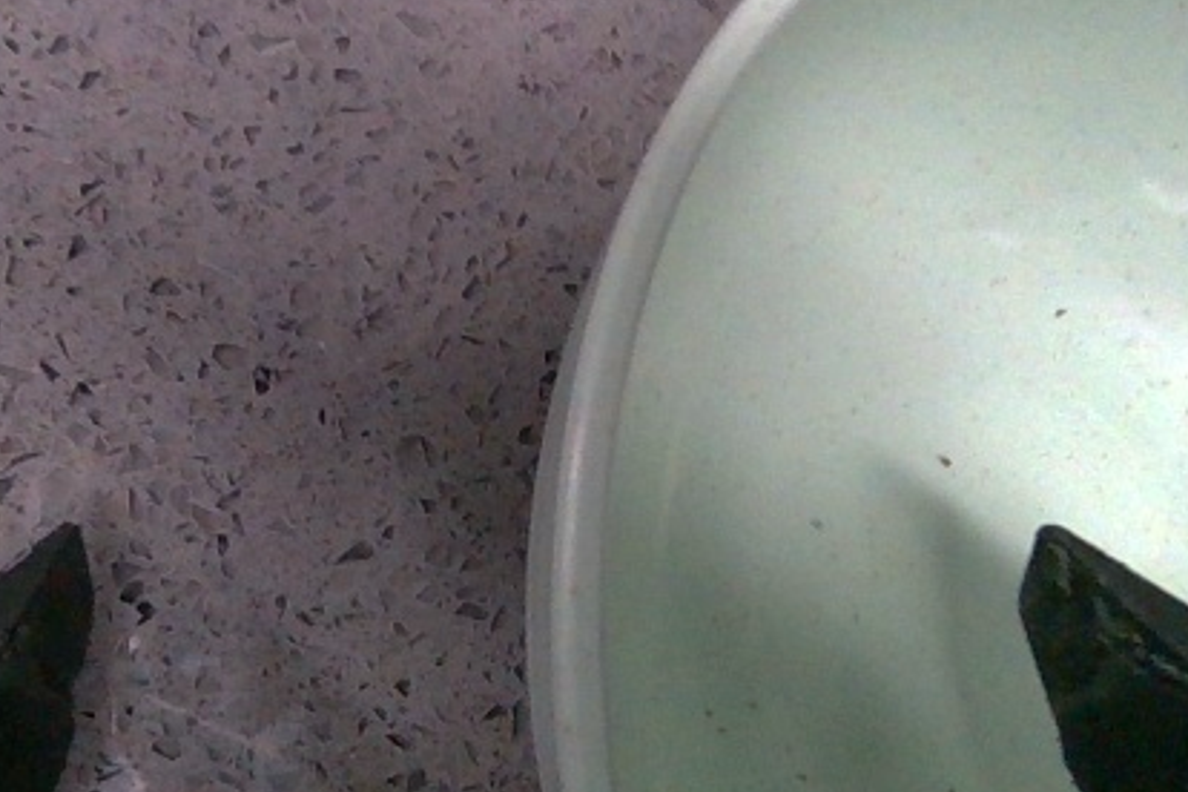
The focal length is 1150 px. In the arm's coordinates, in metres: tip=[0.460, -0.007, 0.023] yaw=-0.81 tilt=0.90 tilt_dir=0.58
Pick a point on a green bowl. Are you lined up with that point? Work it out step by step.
Green bowl: at (985, 245)
Spot straight below the gripper: (474, 581)
Error right in the image ≈ 0.054 m
Error up in the image ≈ 0.037 m
Image right, in the arm's axes = (cos(yaw), sin(yaw)) = (cos(-0.81), sin(-0.81)) = (0.689, -0.724)
Image up, in the arm's axes = (-sin(yaw), cos(yaw)) = (0.724, 0.689)
Move = error right × image right + error up × image up = 0.054 × (0.689, -0.724) + 0.037 × (0.724, 0.689) = (0.064, -0.014) m
Goal = tip + move = (0.460, -0.007) + (0.064, -0.014) = (0.524, -0.021) m
Distance to move = √(0.064² + (-0.014)²) = 0.066 m
Lined up (within 0.02 m)? 0.066 ≥ 0.02, so no
